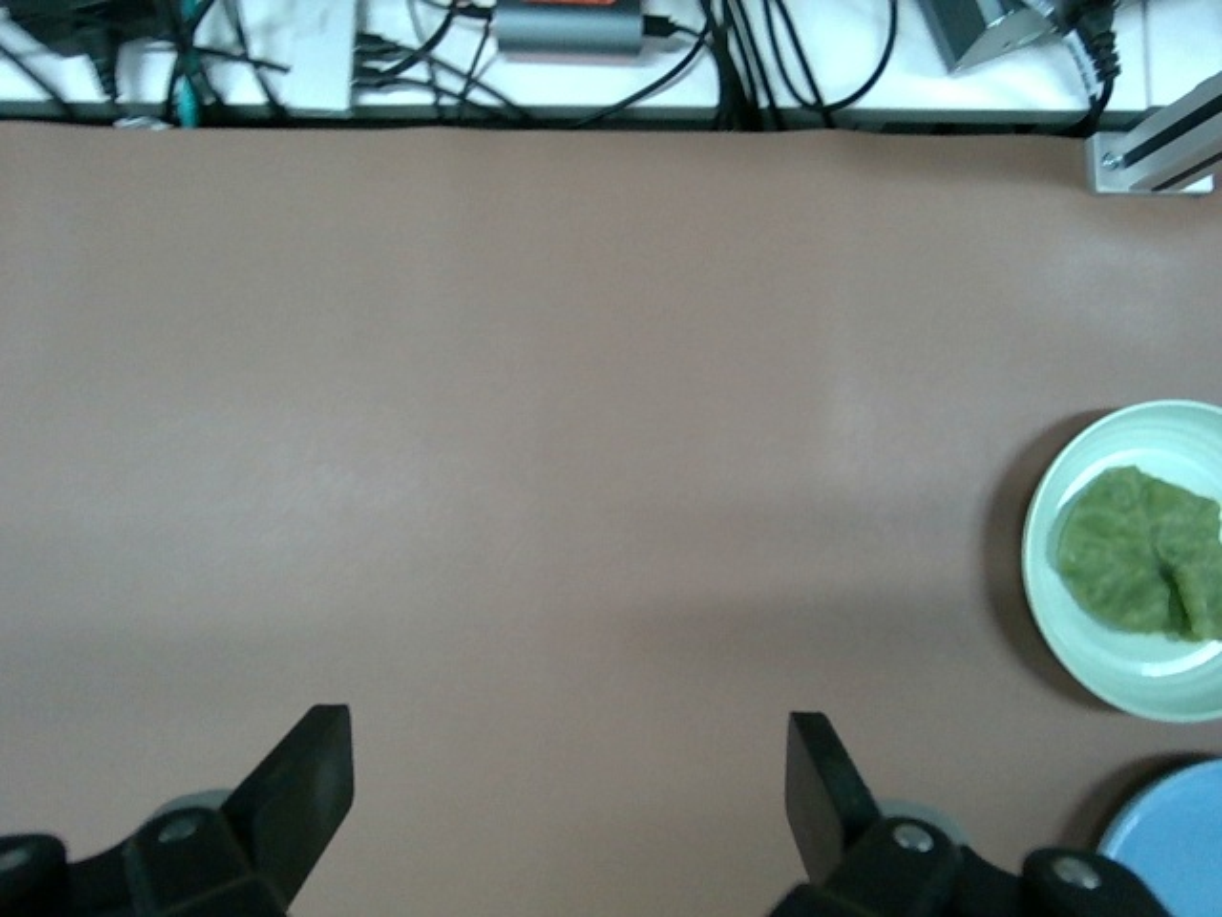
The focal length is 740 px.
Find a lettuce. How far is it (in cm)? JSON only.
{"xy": [1142, 551], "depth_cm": 46.9}
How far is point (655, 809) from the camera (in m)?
0.45
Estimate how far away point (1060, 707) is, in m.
0.47
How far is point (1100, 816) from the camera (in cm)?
47.0
